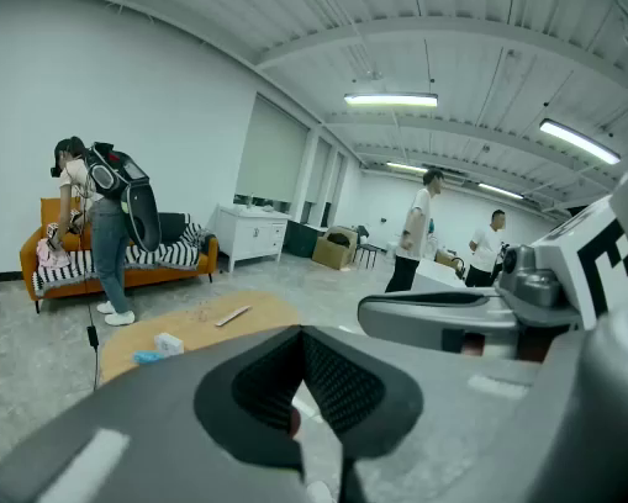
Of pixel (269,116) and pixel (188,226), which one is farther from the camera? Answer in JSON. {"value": "pixel (269,116)"}
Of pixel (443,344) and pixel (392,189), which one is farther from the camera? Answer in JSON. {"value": "pixel (392,189)"}
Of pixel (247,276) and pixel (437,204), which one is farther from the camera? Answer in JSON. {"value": "pixel (437,204)"}
